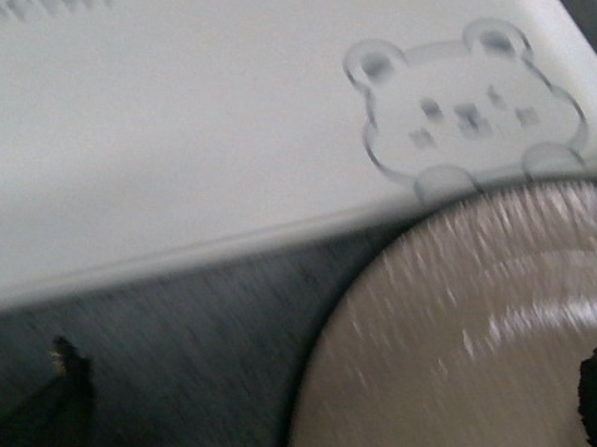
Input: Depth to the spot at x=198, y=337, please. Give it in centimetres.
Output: 23.3
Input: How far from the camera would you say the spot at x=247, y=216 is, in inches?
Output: 10.3
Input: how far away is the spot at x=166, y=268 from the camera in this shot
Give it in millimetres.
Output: 243
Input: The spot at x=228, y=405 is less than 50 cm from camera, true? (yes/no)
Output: Yes
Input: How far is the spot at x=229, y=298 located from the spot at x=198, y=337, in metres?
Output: 0.021
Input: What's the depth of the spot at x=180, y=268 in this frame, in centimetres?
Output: 24.5
